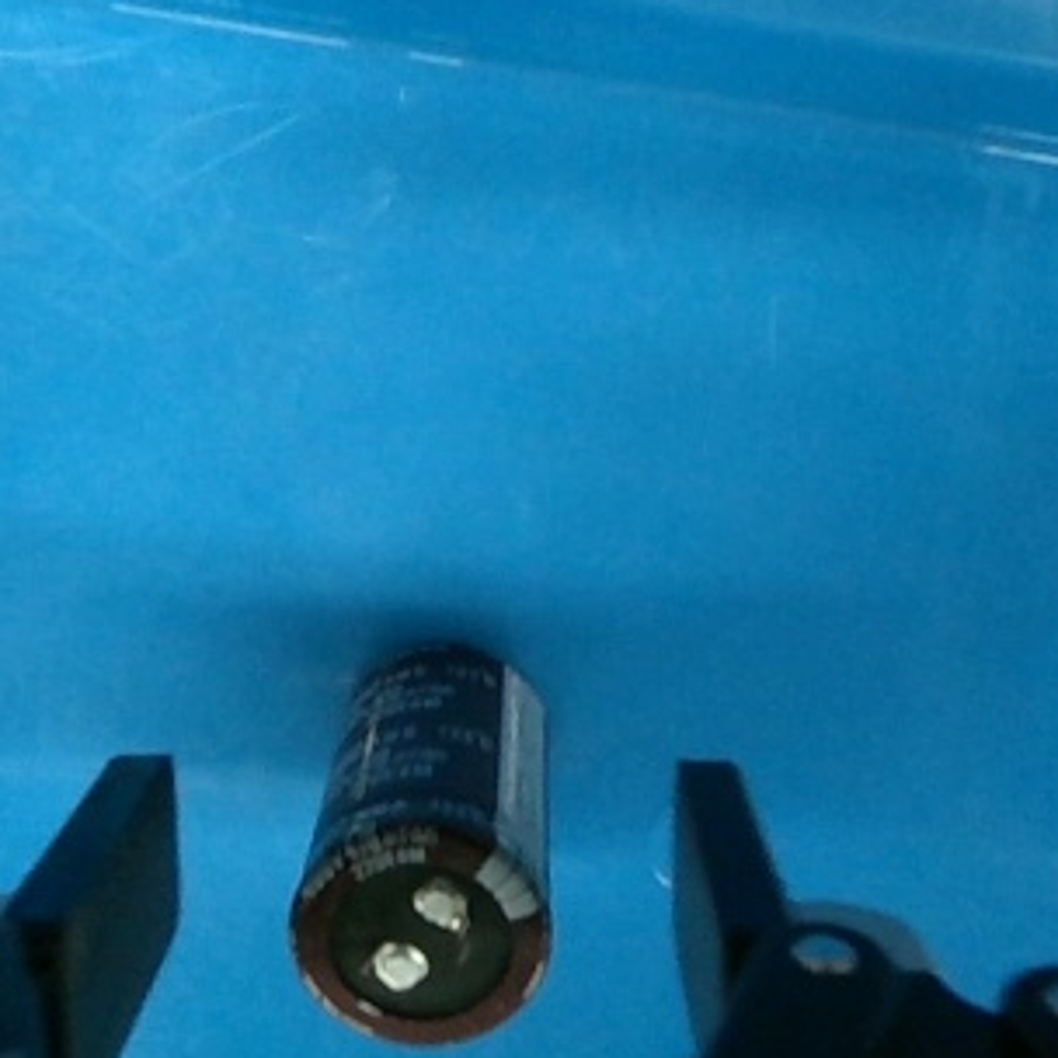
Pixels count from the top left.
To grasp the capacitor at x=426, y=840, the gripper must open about 3 cm.
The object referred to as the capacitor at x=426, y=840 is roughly 5 cm long.
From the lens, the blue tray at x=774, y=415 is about 18 cm away.
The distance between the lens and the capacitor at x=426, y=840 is 15 cm.
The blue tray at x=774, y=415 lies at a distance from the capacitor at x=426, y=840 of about 7 cm.
